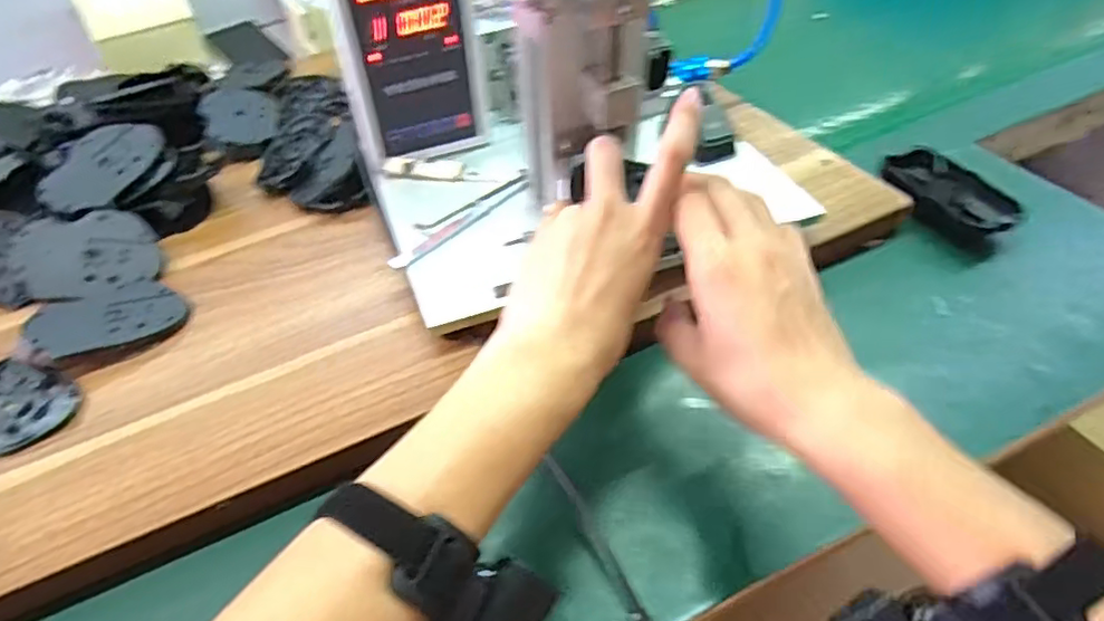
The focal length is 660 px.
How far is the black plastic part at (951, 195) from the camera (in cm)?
55.7
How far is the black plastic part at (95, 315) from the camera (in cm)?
50.2
